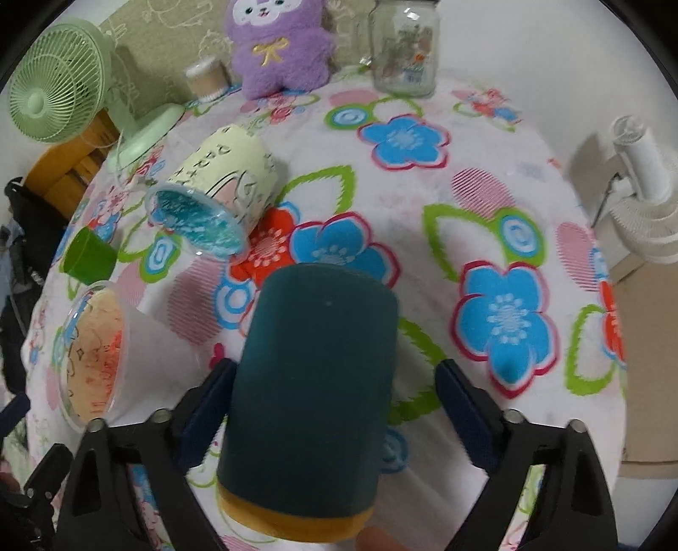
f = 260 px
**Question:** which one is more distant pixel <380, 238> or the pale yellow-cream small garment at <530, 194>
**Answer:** Pale yellow-cream small garment not visible.

